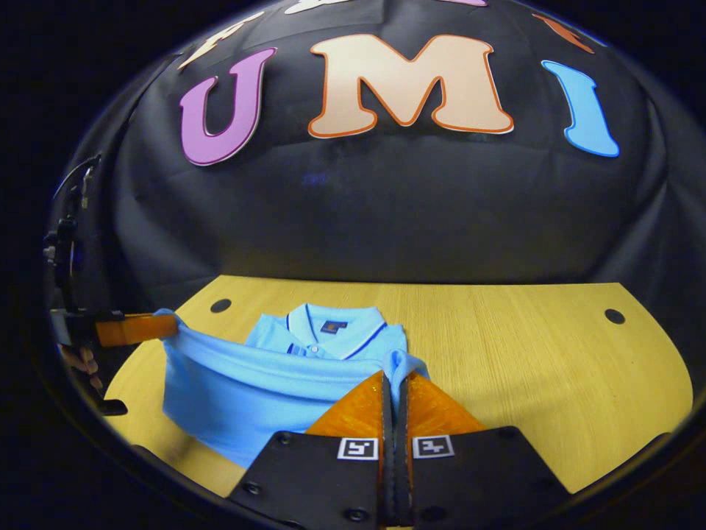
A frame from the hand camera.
Prompt: What margin of depth does the spot at (200, 277) have over the wooden table near (528, 368)?
(a) 134.8 centimeters
(b) 264.4 centimeters
(c) 35.0 centimeters
(d) 68.7 centimeters
Response: (c) 35.0 centimeters

Prompt: Measure the spot at (200, 277) to the spot at (517, 347), straight line.
(a) 73.4 centimeters
(b) 146.8 centimeters
Response: (a) 73.4 centimeters

Prompt: How far into the scene is the spot at (517, 347), counting from the camera?
(a) 42.5 centimeters
(b) 71.9 centimeters
(c) 25.2 centimeters
Response: (c) 25.2 centimeters

